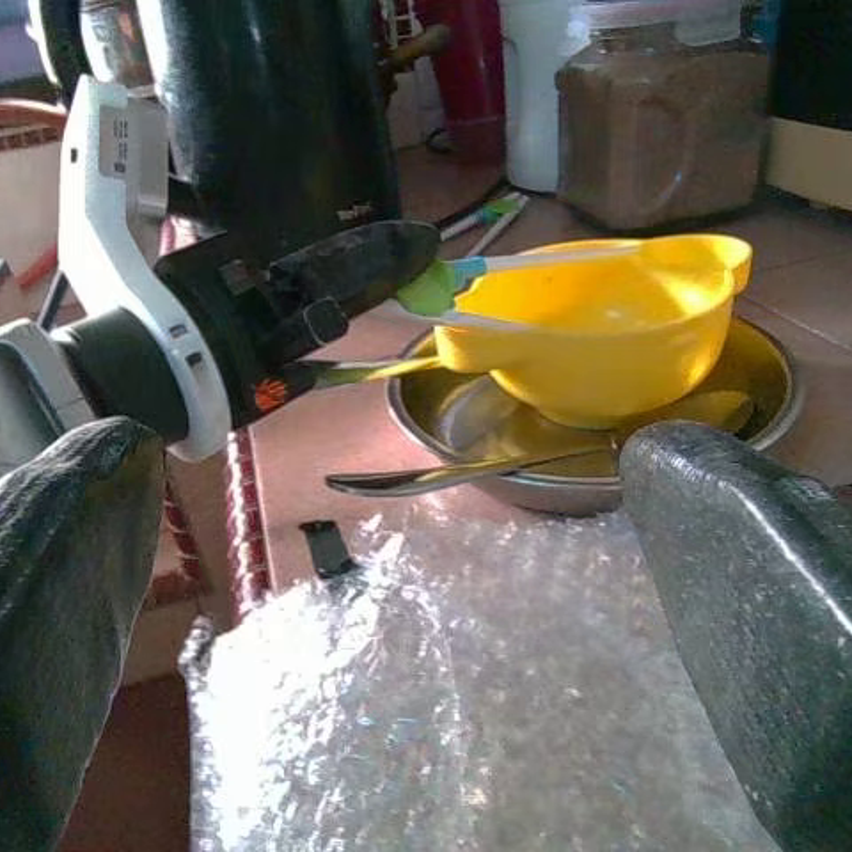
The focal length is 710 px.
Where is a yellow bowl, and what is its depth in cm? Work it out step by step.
Location: (631, 354)
Edges: (437, 343), (726, 326)
Size in pixels = √((726 − 437)² + (343 − 326)²) = 289 px
Real size ≈ 10.7 cm
Distance from the camera = focal length × real size / size in pixels = 710 × 10.7 / 289 = 26.3 cm
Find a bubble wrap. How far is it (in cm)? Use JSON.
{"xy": [481, 691], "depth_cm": 17.8}
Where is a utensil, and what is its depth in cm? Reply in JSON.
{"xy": [721, 409], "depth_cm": 27.5}
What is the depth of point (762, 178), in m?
0.476
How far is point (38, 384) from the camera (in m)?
0.189
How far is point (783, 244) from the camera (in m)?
0.435
